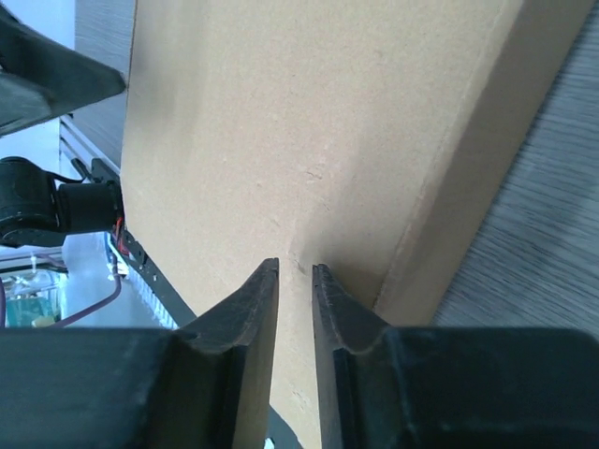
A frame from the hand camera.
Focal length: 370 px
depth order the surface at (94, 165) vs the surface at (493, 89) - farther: the surface at (94, 165)
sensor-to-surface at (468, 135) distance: 11 cm
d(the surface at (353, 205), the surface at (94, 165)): 51 cm
